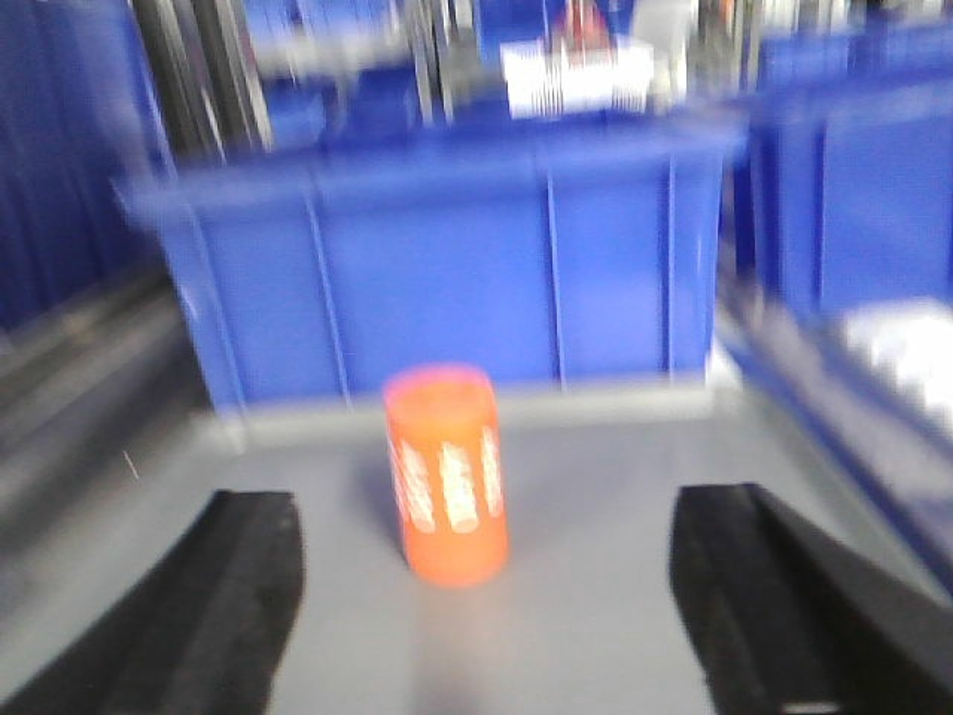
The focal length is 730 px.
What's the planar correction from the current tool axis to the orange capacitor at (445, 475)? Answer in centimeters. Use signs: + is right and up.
(-1.0, -8.6)

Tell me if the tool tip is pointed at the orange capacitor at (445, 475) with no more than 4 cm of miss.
No.

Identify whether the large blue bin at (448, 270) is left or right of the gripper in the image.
left

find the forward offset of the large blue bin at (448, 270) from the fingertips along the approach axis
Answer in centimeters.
32.2

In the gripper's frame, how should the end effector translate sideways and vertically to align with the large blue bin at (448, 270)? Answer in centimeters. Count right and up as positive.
(-1.3, -5.1)

